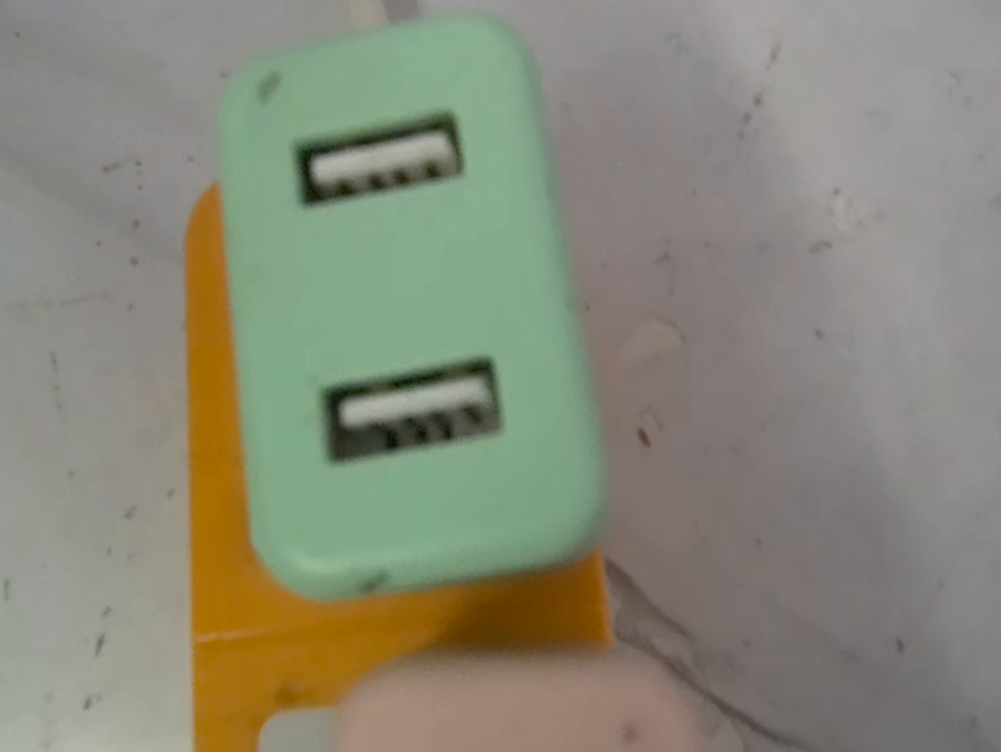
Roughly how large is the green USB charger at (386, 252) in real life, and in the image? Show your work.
Actual span ~ 3.9 cm
Edges: (351, 36), (442, 584)
Apparent span = sqrt((442 - 351)**2 + (584 - 36)**2) = 556 px
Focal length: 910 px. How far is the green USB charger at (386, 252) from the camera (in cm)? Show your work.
Depth = focal length * actual span / apparent span = 910 * 3.9 / 556 = 6.4 cm
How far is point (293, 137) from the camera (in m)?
0.069
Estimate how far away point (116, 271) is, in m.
0.149
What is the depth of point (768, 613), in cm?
13.3
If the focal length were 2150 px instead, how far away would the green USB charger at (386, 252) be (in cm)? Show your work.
Depth = focal length * actual span / apparent span = 2150 * 3.9 / 556 = 15.1 cm
